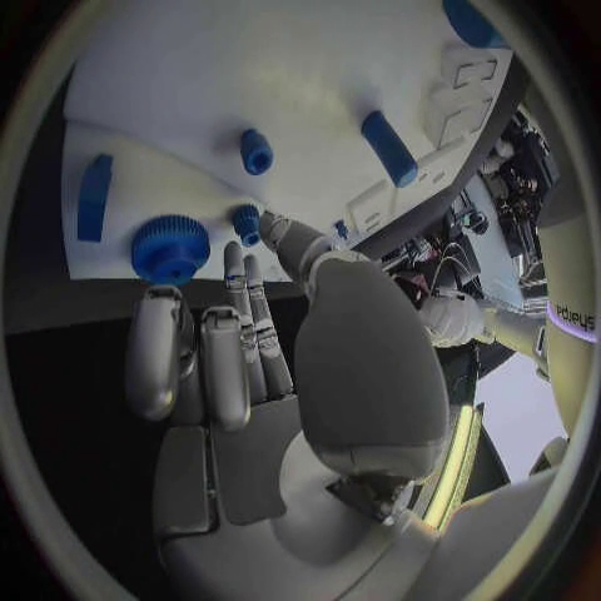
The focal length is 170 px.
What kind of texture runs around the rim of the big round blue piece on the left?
Ridged teeth
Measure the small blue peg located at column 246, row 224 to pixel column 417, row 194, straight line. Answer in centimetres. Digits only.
26.1
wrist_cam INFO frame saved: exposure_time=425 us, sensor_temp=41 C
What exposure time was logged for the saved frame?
425 us
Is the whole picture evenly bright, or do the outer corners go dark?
The corners go dark
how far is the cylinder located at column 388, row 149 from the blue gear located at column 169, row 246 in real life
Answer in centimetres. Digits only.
14.1
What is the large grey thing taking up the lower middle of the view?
A robotic hand
